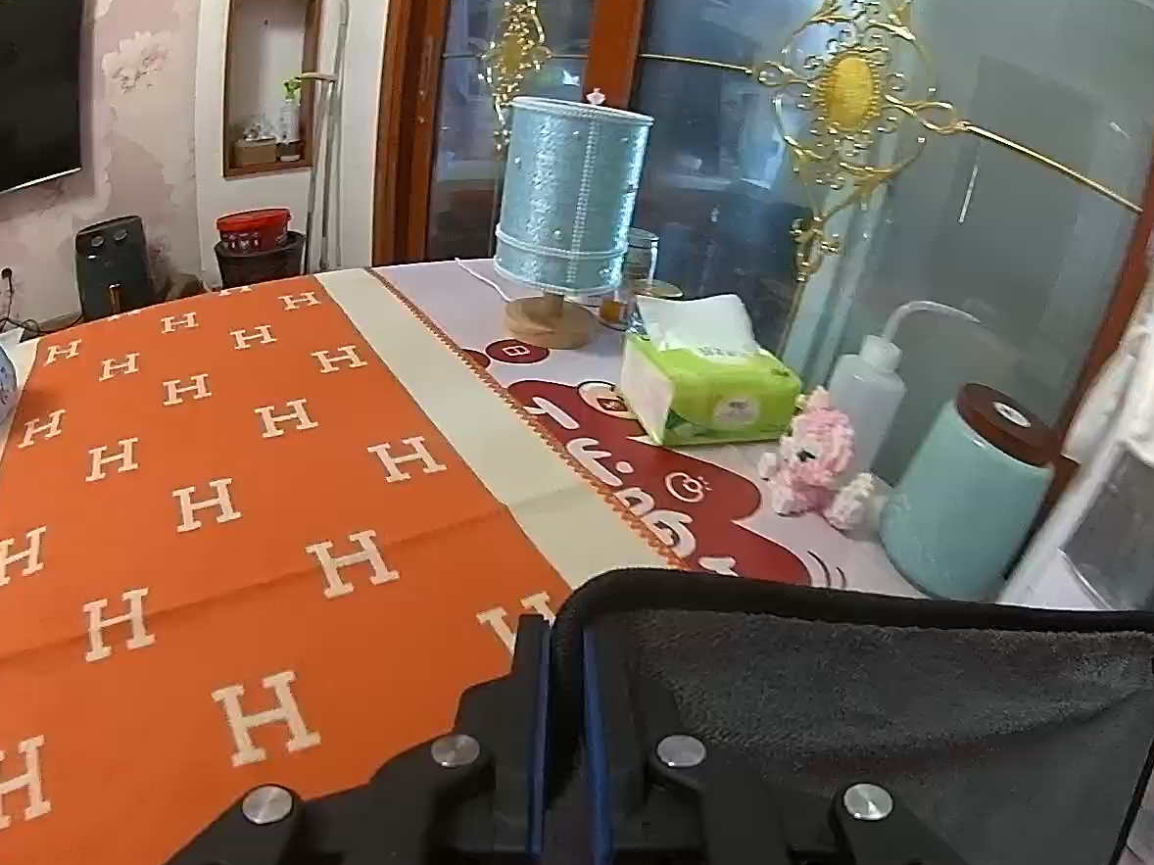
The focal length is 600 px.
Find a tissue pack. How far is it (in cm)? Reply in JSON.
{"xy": [684, 395], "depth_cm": 46.3}
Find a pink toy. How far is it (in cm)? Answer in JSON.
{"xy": [814, 452], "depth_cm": 41.1}
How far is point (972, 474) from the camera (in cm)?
33.2
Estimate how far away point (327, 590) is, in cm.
32.0
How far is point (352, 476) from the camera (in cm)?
40.3
